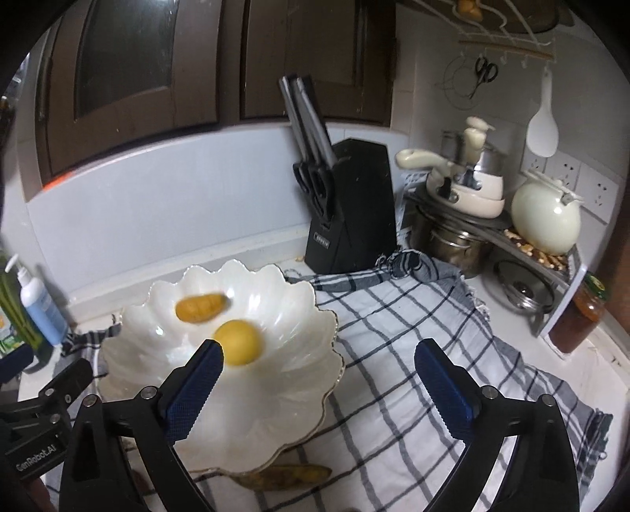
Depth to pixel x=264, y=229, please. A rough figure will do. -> 17in
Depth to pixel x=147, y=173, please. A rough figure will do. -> 11in
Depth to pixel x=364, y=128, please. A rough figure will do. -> 17in
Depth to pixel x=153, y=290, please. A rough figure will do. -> 11in
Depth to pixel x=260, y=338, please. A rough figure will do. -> 12in
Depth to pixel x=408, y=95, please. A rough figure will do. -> 17in
